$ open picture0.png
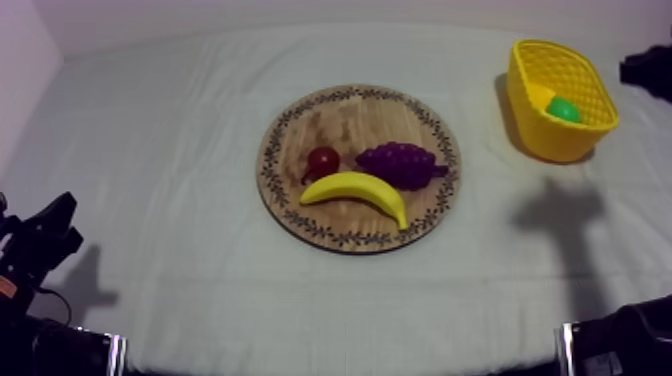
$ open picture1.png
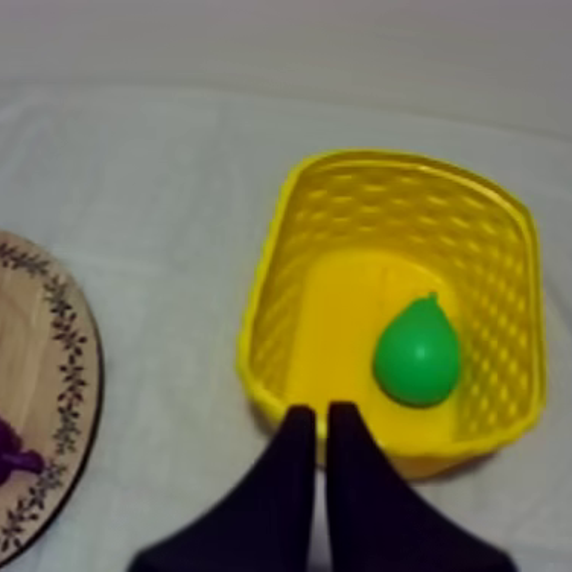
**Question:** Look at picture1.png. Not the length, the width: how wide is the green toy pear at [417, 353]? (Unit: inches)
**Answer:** 2.6 in

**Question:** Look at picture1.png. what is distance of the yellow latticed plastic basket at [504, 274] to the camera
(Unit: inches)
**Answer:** 16.5 in

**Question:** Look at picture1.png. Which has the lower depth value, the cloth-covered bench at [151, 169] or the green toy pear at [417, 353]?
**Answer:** the green toy pear

